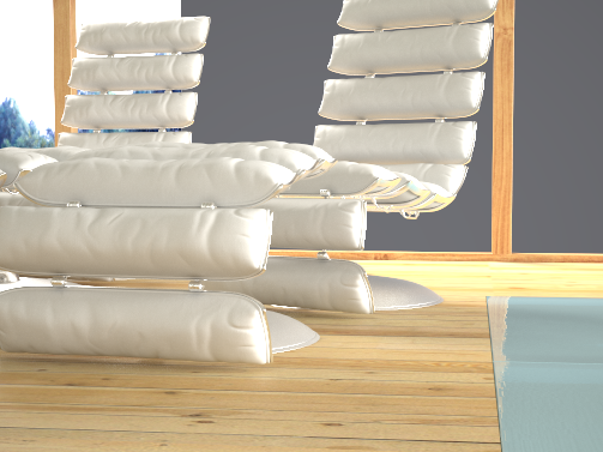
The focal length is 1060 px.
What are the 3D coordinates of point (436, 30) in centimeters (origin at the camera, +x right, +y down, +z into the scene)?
(42, -60, 325)

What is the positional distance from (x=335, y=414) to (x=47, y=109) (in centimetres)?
2552

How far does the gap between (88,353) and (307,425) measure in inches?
25.0

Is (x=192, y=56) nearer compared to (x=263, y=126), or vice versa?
(x=192, y=56)

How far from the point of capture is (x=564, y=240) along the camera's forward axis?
4340 mm

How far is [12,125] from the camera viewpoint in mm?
24989

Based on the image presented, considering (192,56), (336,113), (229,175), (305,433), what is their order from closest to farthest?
(305,433) < (229,175) < (336,113) < (192,56)

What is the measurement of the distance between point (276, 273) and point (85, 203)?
743mm

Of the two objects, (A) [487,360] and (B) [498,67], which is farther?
(B) [498,67]

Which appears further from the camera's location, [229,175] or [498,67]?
[498,67]

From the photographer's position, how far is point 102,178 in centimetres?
211

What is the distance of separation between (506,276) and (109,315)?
6.80 ft

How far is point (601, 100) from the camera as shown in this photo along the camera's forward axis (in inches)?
169

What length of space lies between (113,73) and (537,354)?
248 centimetres

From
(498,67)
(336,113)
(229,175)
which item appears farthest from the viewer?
(498,67)

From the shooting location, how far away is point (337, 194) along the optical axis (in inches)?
107

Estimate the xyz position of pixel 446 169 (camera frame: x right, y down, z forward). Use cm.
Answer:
(42, -16, 306)

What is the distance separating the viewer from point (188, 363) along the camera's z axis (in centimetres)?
205

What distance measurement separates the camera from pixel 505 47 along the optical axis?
4.32 m

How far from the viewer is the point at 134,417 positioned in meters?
1.60

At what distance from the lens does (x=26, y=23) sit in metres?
25.4

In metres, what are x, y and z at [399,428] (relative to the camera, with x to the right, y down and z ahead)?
(0.14, 0.29, 1.52)

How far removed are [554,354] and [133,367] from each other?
2.75ft
